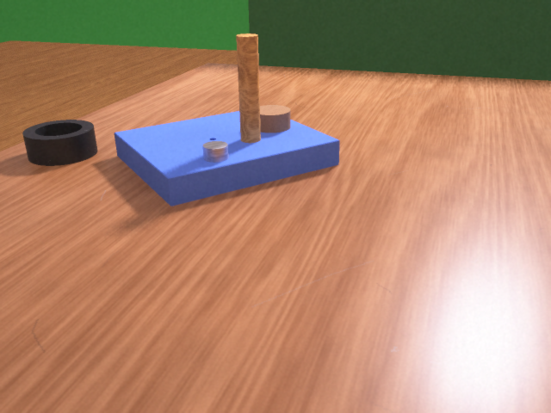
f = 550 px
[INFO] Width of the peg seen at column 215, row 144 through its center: 15 mm
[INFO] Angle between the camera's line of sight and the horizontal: 25°
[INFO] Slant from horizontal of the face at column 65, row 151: 90°
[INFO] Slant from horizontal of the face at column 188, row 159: 0°
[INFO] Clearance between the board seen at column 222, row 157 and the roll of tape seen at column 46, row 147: 17 mm
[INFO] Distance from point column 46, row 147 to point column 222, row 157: 132 mm
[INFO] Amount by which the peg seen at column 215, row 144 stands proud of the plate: 8 mm
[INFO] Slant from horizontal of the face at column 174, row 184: 90°
